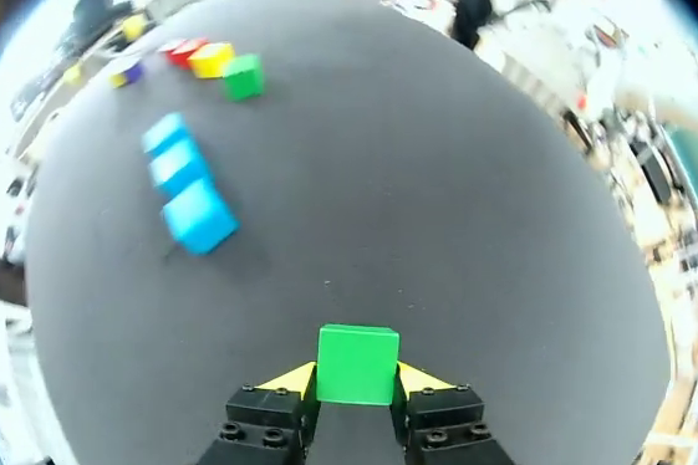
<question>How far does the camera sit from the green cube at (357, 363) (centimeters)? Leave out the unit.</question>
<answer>9.9</answer>
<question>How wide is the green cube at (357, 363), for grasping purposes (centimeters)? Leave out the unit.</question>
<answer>3.2</answer>
